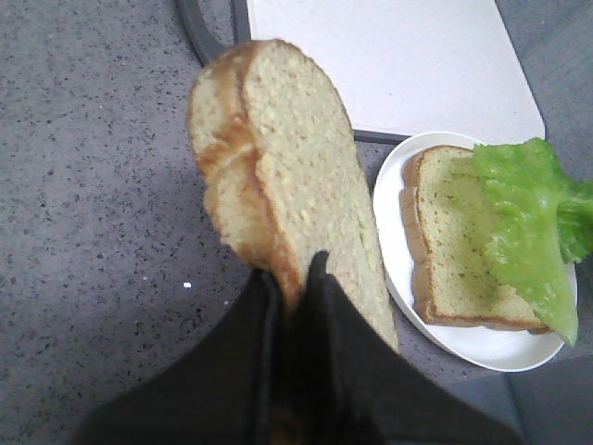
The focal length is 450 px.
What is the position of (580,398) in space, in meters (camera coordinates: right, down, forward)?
(0.210, 0.145, 0.339)

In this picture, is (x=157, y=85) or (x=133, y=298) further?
(x=157, y=85)

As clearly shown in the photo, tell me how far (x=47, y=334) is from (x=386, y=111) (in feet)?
0.940

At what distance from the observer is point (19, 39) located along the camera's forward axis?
0.279m

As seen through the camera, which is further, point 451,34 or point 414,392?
point 451,34

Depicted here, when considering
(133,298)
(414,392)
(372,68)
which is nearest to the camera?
(414,392)

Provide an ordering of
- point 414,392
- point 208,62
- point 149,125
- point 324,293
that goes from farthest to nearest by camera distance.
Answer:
1. point 208,62
2. point 149,125
3. point 324,293
4. point 414,392

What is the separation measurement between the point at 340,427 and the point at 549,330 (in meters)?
0.325

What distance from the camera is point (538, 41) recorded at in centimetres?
54.3

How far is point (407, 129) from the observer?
0.378 metres

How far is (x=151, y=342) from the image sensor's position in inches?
9.39

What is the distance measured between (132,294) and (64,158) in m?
0.088

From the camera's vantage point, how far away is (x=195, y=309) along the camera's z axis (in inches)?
10.02

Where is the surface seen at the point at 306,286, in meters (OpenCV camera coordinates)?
(0.002, 0.021, 0.113)

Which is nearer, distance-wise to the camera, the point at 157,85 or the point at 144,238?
the point at 144,238

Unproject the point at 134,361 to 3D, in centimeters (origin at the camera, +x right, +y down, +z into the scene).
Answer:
(-8.2, 8.1, 23.2)

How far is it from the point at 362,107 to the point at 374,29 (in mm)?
97

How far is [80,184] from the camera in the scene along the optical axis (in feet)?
0.844

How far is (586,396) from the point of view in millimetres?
341

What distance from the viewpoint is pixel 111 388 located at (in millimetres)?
223

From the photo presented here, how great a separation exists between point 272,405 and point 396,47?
1.268ft

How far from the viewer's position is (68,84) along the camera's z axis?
27.9 cm

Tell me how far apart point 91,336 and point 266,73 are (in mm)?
175
